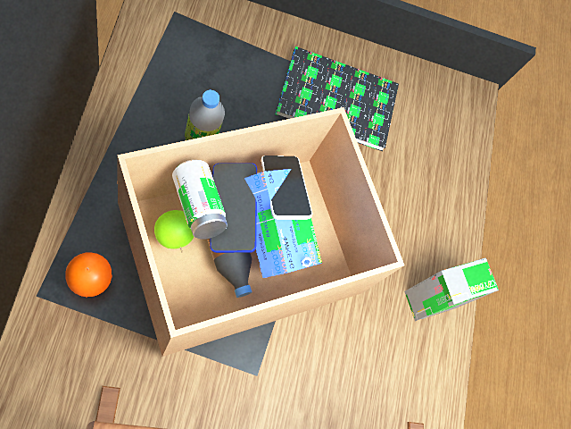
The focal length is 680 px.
[INFO] 3D distance between the bottle near column 204, row 116 and the book near column 336, row 89: 0.35 m
[INFO] 3D distance between the point at column 136, row 126 and the phone near column 235, row 208: 0.32 m
[INFO] 3D distance between the point at column 205, row 114 and the point at column 298, row 93: 0.28 m
